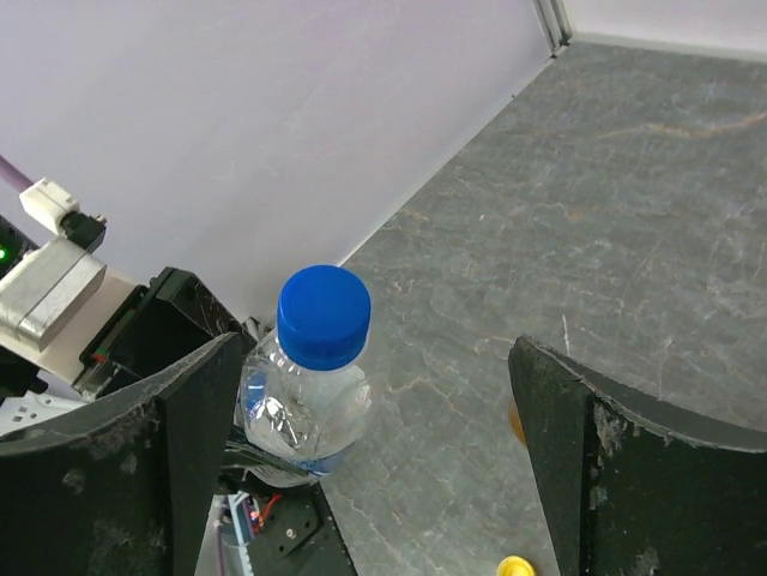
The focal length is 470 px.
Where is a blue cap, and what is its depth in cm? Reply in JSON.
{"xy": [324, 306], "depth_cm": 15.0}
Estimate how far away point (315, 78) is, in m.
0.673
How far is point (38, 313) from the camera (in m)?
0.194
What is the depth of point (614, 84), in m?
0.637
